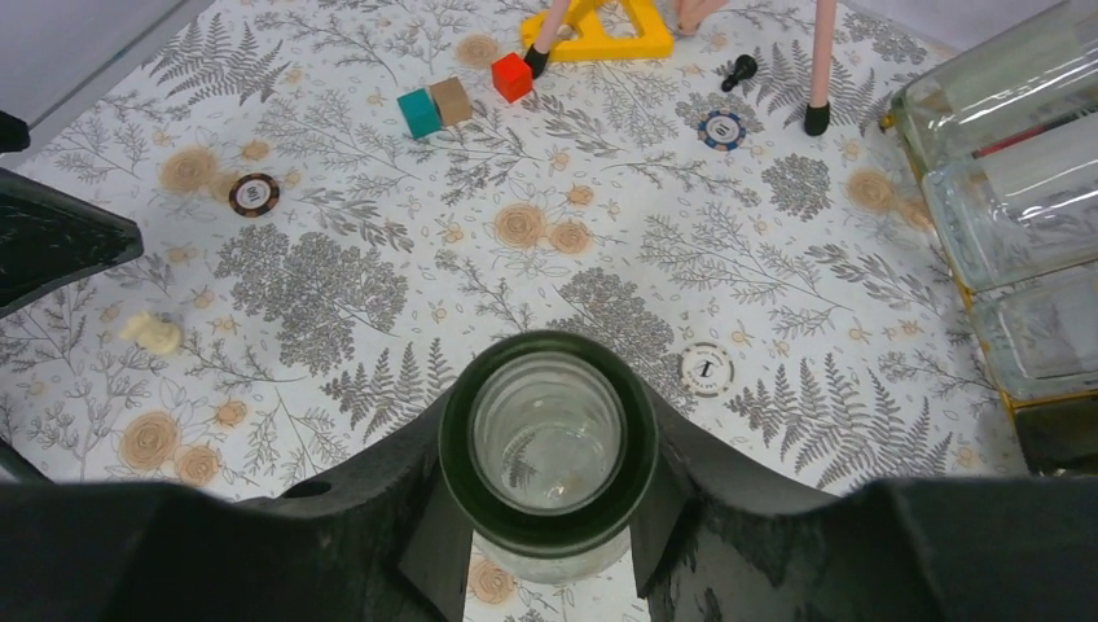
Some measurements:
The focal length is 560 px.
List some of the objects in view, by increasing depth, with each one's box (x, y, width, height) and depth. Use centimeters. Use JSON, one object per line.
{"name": "clear glass container", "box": [971, 270, 127, 130], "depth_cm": 35.1}
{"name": "clear glass container", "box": [923, 114, 175, 178], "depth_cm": 36.8}
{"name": "clear glass container", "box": [892, 0, 206, 174], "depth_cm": 37.8}
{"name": "cream chess piece", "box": [119, 311, 64, 44], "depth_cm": 38.3}
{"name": "white poker chip", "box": [680, 343, 54, 55], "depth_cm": 40.2}
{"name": "pink stick", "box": [809, 0, 27, 108], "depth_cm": 42.9}
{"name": "black poker chip", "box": [229, 174, 51, 44], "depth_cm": 44.7}
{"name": "teal cube", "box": [398, 88, 45, 51], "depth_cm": 44.8}
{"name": "wooden cube", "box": [430, 78, 43, 48], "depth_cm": 45.4}
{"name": "red cube", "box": [492, 53, 41, 49], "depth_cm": 46.1}
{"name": "blue poker chip", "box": [698, 110, 49, 42], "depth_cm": 47.0}
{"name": "black chess pawn", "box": [721, 54, 36, 38], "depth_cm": 47.8}
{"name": "yellow plastic frame", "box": [519, 0, 156, 62], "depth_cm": 48.8}

